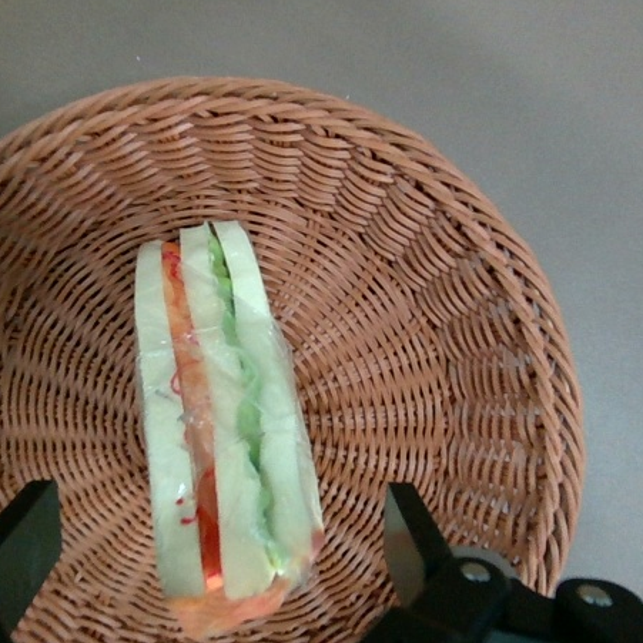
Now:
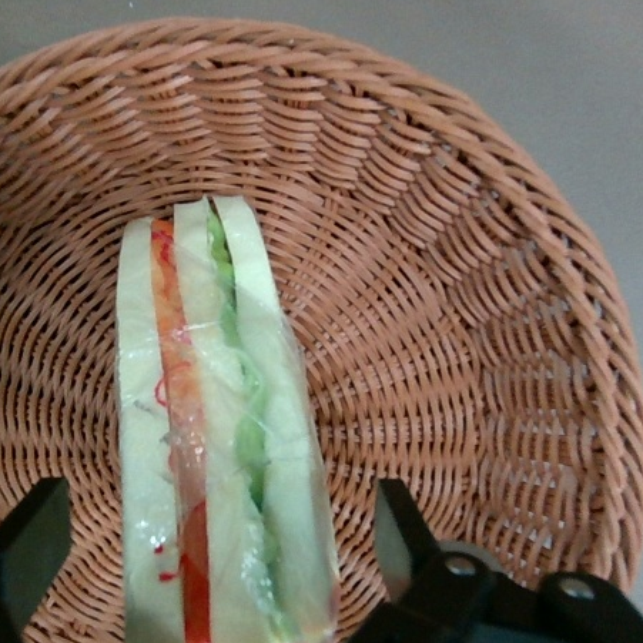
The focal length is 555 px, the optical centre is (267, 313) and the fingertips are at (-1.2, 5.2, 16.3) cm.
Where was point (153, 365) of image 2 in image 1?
[168, 362]
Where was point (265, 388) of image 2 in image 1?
[260, 377]
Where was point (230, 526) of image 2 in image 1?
[234, 482]
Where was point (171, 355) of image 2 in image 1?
[183, 354]
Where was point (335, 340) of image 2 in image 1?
[320, 340]
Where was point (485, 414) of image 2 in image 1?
[452, 402]
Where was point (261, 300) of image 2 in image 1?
[255, 307]
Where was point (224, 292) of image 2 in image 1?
[224, 302]
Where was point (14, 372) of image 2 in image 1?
[44, 376]
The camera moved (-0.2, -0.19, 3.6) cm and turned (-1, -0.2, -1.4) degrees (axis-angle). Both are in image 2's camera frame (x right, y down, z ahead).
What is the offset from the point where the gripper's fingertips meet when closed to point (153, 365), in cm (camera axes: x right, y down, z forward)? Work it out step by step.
Match in image 1: (168, 362)
Lens distortion: small
Corrected for the turn = (168, 362) rotated by (1, 0.2, 1.4) degrees = (169, 350)
Shift in x = 169 - 153 = 16 px
Pixels from centre = 169 - 267 = -98 px
Depth = (focal length * move right - pixels from centre * move ahead) / shift = (555 * (-0.2) - (-98) * 3.6) / 16 = (-111 - (-352.8)) / 16 = 241.8 / 16 = 15.1 cm
Right of the camera = (x - centre x) * depth / focal length = (153 - 267) * 15.1 / 555 = -3.1 cm
Down from the camera = (y - centre y) * depth / focal length = (365 - 313) * 15.1 / 555 = 1.4 cm
From the fingertips = (right, down, depth) - fingertips = (-3.1, 1.4, 15.1) - (-1.2, 5.2, 16.3) = (-1.9, -3.8, -1.2) cm
Between the fingers? no
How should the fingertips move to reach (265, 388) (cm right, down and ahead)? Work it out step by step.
Match in image 1: (260, 377)
Lens distortion: small
Corrected for the turn = (260, 377) rotated by (1, 0.2, 1.4) degrees = (261, 367)
Shift in y = 367 - 388 = -21 px
Pixels from centre = 367 - 313 = 54 px
Depth = (focal length * move down - pixels from centre * move ahead) / shift = (555 * (-0.19) - 54 * 3.6) / (-21) = (-105.45 - 194.4) / (-21) = -299.85 / (-21) = 14.3 cm
Right of the camera = (x - centre x) * depth / focal length = (265 - 267) * 14.3 / 555 = -0.1 cm
Down from the camera = (y - centre y) * depth / focal length = (388 - 313) * 14.3 / 555 = 1.9 cm
From the fingertips = (right, down, depth) - fingertips = (-0.1, 1.9, 14.3) - (-1.2, 5.2, 16.3) = (1.1, -3.3, -2.0) cm
Between the fingers? no
